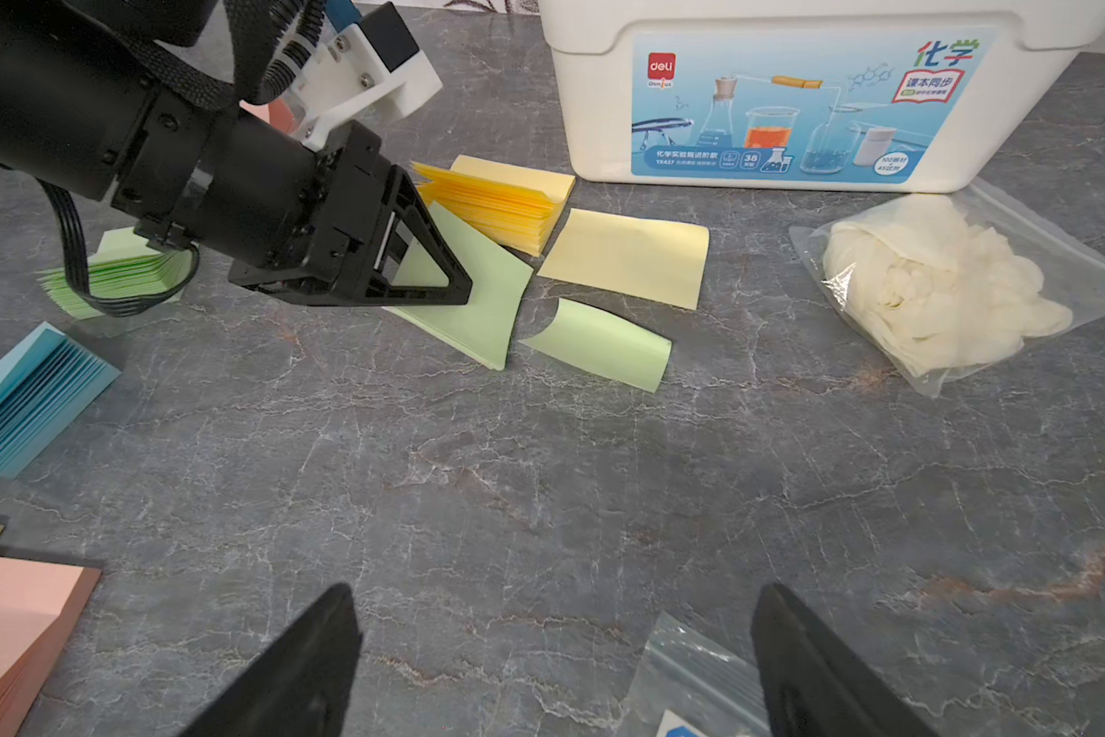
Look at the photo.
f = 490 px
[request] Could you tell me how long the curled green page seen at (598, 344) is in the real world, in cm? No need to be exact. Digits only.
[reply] 8
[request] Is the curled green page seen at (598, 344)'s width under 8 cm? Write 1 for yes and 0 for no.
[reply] 1
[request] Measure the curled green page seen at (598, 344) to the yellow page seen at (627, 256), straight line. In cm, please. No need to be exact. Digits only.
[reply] 7
